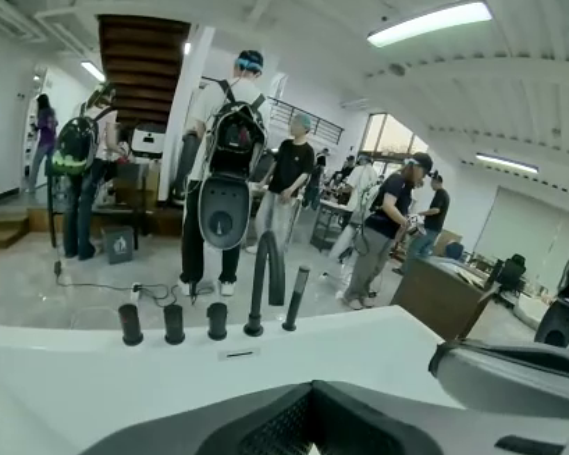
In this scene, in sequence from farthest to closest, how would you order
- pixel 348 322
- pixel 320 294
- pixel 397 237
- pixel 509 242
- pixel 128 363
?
pixel 509 242 > pixel 320 294 > pixel 397 237 > pixel 348 322 > pixel 128 363

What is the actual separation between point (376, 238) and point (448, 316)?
2.880 ft

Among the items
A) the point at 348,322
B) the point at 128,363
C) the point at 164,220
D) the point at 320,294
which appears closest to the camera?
the point at 128,363

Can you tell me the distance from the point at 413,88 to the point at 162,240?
3.98 m

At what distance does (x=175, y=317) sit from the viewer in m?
0.45

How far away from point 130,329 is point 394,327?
2.772 feet

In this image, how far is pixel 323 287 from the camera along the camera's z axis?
2.18 metres

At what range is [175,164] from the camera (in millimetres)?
2804

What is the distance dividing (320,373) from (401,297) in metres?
0.96

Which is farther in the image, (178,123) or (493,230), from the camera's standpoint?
(493,230)

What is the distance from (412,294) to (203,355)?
3.836 ft

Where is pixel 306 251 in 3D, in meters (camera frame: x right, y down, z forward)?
(0.334, 0.354, 3.167)

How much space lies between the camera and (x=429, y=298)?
0.97 meters

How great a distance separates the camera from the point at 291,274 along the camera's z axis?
2.33m

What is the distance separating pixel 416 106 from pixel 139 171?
407.6 cm

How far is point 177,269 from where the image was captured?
187.3 centimetres

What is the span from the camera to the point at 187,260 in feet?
4.83

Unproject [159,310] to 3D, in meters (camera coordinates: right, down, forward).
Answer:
(-0.891, 0.540, 1.309)

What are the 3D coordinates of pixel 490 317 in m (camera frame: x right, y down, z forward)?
(3.359, 1.336, 2.240)

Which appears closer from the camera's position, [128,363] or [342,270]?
[128,363]

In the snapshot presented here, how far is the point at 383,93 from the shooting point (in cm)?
312.4

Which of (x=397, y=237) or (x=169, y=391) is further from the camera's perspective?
(x=397, y=237)

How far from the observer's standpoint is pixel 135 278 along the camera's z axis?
1.56m
